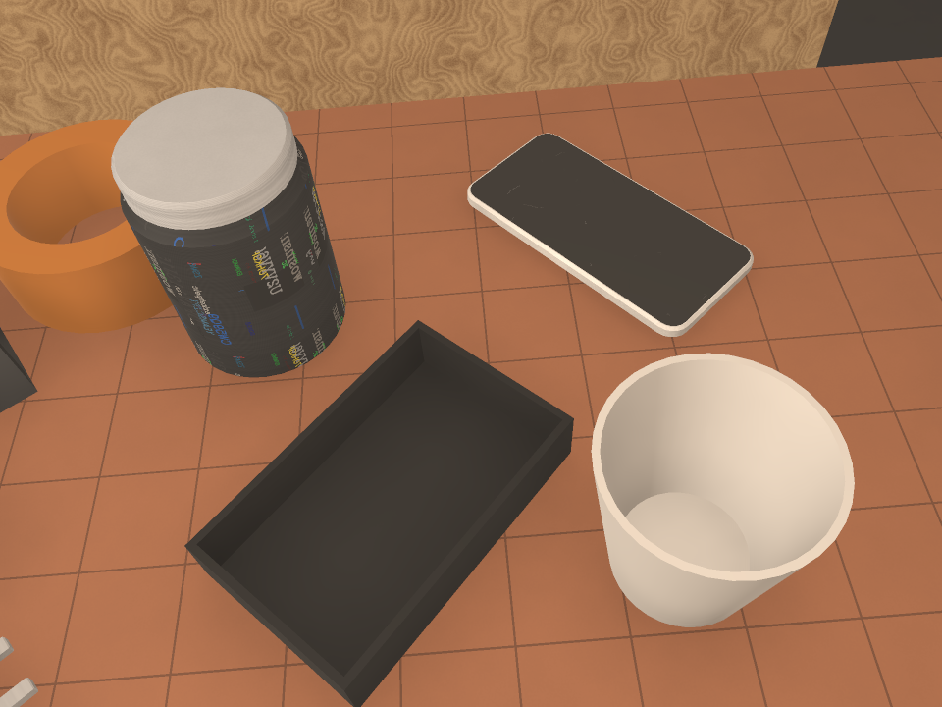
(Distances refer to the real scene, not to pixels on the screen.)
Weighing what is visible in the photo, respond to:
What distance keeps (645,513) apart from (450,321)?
0.468 ft

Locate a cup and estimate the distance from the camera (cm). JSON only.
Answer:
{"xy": [715, 484], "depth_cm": 36.2}

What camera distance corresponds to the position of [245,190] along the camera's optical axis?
33.4 cm

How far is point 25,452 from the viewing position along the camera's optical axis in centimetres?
40.9

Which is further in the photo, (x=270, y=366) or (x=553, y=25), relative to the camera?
(x=553, y=25)

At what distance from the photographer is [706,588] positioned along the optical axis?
279 mm

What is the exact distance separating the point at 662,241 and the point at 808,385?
0.108 m

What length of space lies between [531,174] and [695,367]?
0.696ft

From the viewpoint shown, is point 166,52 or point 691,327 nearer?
point 691,327

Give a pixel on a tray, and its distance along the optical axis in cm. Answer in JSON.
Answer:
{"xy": [384, 507], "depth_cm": 37.9}

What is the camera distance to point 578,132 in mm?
523

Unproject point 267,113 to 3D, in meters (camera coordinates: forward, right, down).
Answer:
(0.359, -0.087, -0.102)

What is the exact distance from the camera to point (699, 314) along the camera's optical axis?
42.8 centimetres

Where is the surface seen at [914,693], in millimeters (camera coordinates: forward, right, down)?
(325, 171, 131)

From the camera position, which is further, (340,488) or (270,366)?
(270,366)

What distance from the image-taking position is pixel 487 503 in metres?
0.377

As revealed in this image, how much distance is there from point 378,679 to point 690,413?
6.39 inches

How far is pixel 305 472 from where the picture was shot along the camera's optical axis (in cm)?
38.5

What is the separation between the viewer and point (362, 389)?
1.273 feet
